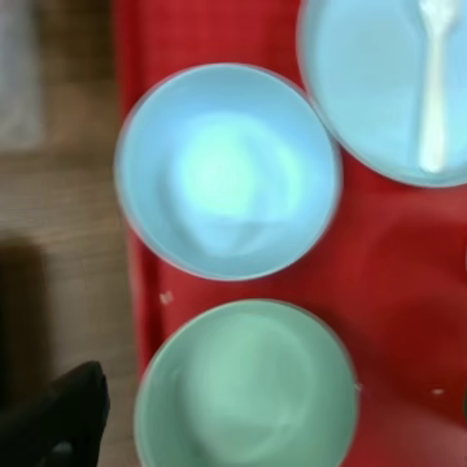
what's the in-plane offset to the white spoon from the tool tip's line
Spell it out. -> Eleven centimetres to the right / eight centimetres up
left or right to line up w/ the light blue bowl located at (230,162)? -> Left
Say the depth of the white spoon. Spell it out. -> Thirty-one centimetres
Is the light blue bowl located at (230,162) beyond where the jaws end up after a 10 centimetres advance along their pointing direction? -> Yes
